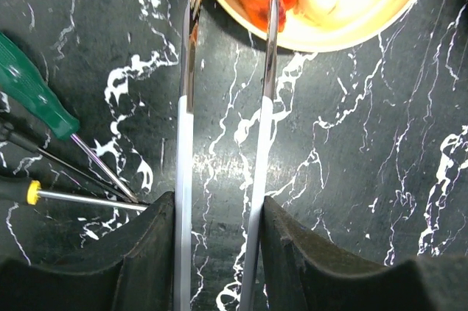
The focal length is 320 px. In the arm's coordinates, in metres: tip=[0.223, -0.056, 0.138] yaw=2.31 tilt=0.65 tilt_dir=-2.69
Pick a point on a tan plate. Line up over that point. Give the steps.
Tan plate: pixel (303, 37)
Spot straight below the gripper: (188, 146)
Offset right in the picture ~ 0.088 m
Offset up in the picture ~ 0.086 m
Picture right, in the arm's axes = (cos(yaw), sin(yaw)) = (cos(2.31), sin(2.31)) = (-0.674, 0.739)
Picture up, in the arm's axes = (-sin(yaw), cos(yaw)) = (-0.739, -0.674)
Move = offset right * picture right + offset up * picture up = 0.088 * (-0.674, 0.739) + 0.086 * (-0.739, -0.674) = (-0.123, 0.007) m
Goal = tip + move = (0.223, -0.056) + (-0.123, 0.007) = (0.100, -0.049) m
Length of the move = sqrt((-0.123)**2 + 0.007**2) = 0.123 m
Lined up before the move (within 0.02 m)? 0.123 >= 0.02, so no
